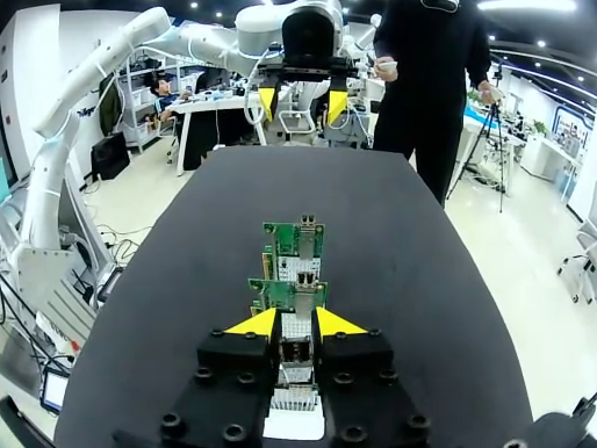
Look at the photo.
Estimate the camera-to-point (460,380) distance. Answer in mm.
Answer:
219 mm
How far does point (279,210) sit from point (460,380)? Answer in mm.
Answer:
461 mm
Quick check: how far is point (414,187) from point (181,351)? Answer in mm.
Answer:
630 mm
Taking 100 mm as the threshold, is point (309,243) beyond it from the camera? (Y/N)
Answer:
Y
